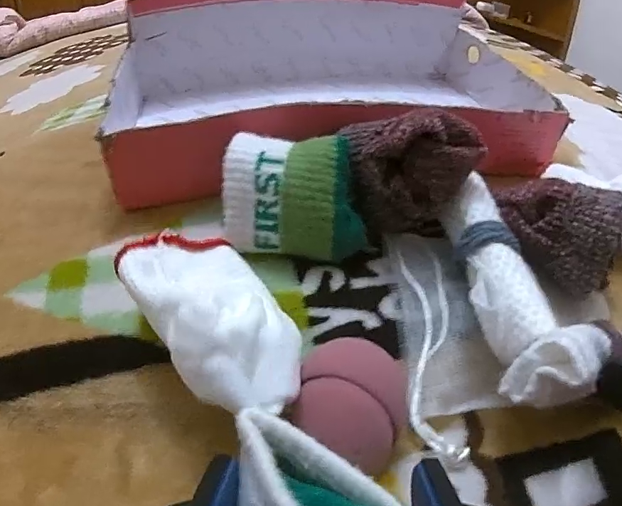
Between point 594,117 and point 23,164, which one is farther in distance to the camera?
point 594,117

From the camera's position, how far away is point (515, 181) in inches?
10.40

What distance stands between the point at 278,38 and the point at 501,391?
12.25 inches

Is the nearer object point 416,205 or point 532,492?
point 532,492

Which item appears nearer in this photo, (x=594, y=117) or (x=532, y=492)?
(x=532, y=492)

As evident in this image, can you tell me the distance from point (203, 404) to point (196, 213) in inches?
4.19

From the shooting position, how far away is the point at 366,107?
0.21 meters

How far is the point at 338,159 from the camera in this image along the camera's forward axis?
0.18 m

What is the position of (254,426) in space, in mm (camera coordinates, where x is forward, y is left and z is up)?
(101, 14, -42)

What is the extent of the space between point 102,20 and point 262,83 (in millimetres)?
925

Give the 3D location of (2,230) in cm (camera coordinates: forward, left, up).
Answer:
(21.3, 18.2, 2.4)

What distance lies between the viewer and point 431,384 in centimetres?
15.4

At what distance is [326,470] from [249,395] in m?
0.03

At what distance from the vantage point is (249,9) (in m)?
0.30

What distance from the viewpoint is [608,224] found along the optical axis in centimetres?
15.7

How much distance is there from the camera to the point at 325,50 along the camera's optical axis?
13.65 inches

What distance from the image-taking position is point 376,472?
0.12 metres

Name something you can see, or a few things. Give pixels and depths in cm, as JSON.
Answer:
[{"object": "grey drawstring bag", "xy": [445, 339], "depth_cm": 16.5}]
